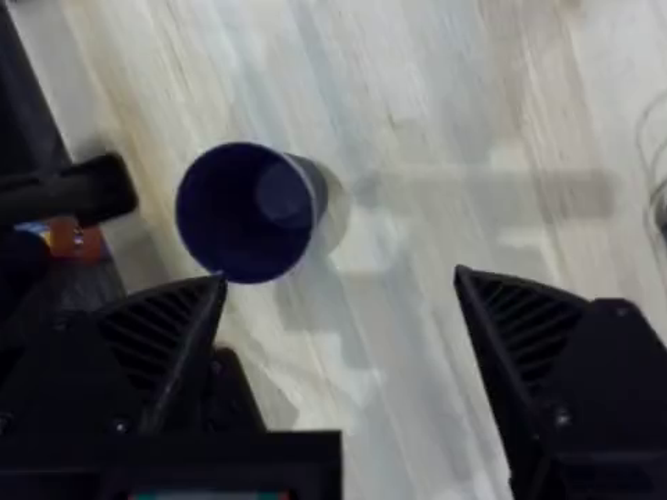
Find the distance between the surface at (666,124) and the camera. Report lengths in cm. Just the number. -> 31.6
Tell me the distance from the camera to the surface at (348,138). Report lengths in cm. Just the number. -> 35.1
Find the distance between the surface at (371,272) and the camera. Report lengths in cm. Just the number. -> 36.9
How far are the surface at (666,124) and the surface at (361,389) from each other in cm? Just the number. -> 27.3
